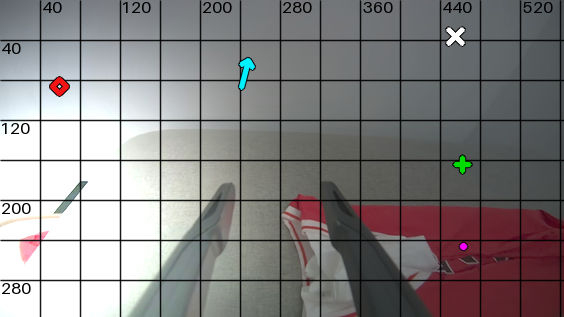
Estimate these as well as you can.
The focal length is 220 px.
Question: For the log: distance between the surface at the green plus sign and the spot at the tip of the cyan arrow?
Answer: approx. 52.4 cm

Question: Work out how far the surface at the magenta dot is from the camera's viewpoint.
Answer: approx. 26.8 cm

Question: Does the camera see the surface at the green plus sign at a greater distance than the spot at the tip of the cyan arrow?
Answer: no

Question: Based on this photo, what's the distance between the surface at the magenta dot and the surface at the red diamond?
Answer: approx. 90.7 cm

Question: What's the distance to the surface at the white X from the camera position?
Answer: approx. 52.7 cm

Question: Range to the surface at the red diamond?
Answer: approx. 53.6 cm

